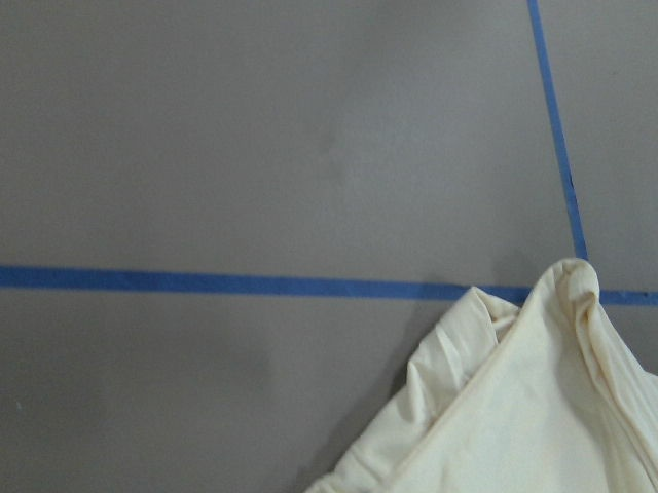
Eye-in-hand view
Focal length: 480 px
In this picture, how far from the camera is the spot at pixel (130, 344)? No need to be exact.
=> 21 centimeters
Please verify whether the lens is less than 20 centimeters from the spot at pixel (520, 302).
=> No
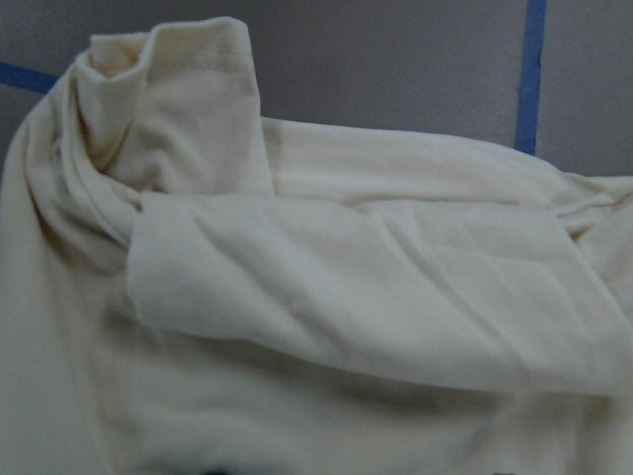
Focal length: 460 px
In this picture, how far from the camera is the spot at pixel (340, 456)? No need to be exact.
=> 15 centimeters
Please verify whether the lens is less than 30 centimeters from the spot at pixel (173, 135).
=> Yes
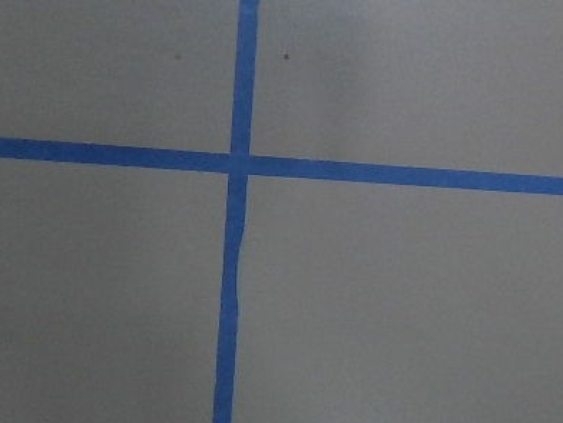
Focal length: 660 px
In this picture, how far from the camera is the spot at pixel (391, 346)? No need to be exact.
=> 35 centimeters
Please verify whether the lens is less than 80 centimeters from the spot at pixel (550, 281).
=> Yes
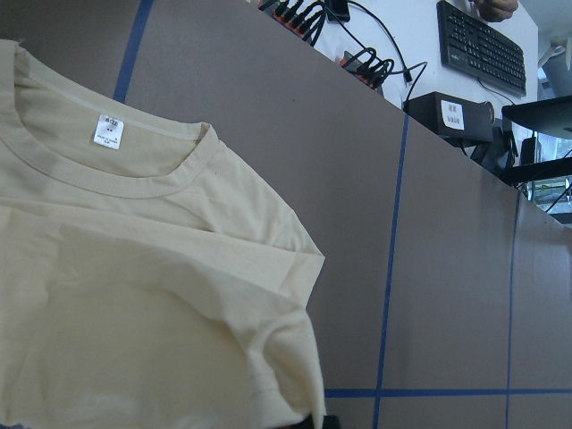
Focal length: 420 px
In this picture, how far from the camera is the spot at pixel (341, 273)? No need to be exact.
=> 52 centimeters
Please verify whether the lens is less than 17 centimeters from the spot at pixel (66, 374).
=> No
